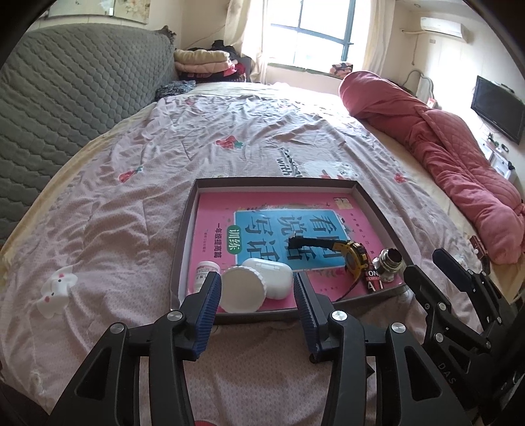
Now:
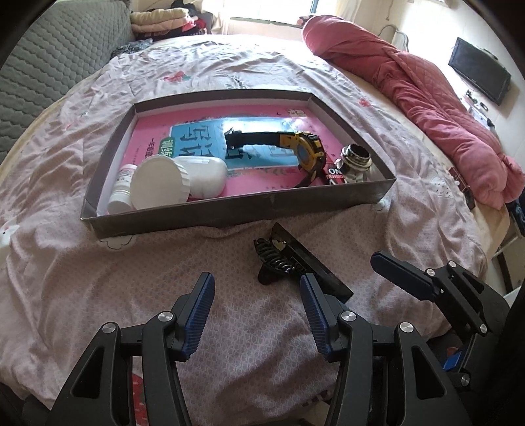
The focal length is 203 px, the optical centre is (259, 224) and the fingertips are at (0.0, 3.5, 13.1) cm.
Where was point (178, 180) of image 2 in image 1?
[261, 292]
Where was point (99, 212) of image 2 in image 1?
[180, 298]
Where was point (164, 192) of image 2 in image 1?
[248, 298]
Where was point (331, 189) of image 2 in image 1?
[370, 297]
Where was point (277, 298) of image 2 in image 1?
[323, 373]
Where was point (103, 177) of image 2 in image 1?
[180, 264]
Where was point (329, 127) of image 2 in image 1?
[370, 220]
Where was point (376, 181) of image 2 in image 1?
[403, 285]
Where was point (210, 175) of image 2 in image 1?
[281, 281]
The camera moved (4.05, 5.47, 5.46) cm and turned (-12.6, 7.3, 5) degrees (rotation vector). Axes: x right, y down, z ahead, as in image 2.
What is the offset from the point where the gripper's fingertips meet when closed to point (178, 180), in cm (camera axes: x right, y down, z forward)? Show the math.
In image 1: (261, 292)
Lens distortion: too large to triangulate
Estimated depth ~ 13.8 cm
Right of the camera ~ -5.9 cm
Down from the camera ~ -3.2 cm
Offset = (right, down, depth) - fingertips = (-5.9, -3.2, 13.8) - (0.0, 3.5, 13.1) = (-5.9, -6.7, 0.7) cm
Would the fingertips close on that exact spot? no
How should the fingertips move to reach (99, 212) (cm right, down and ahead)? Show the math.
In image 1: (180, 298)
Lens distortion: too large to triangulate
Estimated depth ~ 14.0 cm
Right of the camera ~ -14.3 cm
Down from the camera ~ -1.1 cm
Offset = (right, down, depth) - fingertips = (-14.3, -1.1, 14.0) - (0.0, 3.5, 13.1) = (-14.3, -4.6, 0.9) cm
Would the fingertips close on that exact spot? no
